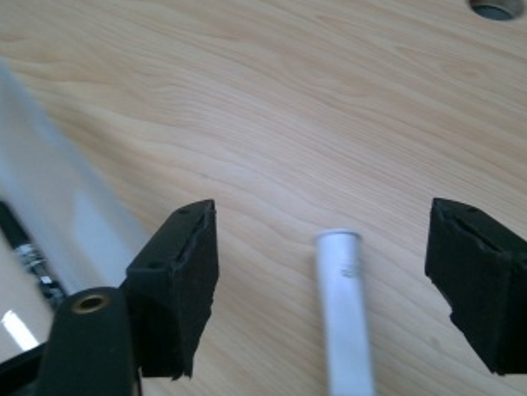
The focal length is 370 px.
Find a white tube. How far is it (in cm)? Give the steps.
Position in the image: (343, 326)
Endpoints: (322, 318), (365, 314)
Span in the image = √((365 − 322)² + (318 − 314)²) = 43 px
True span ≈ 2.0 cm
Depth = focal length × true span / span in the image = 370 × 2.0 / 43 = 17.2 cm
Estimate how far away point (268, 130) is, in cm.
26.1
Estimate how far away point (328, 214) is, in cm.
22.6
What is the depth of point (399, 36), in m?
0.307
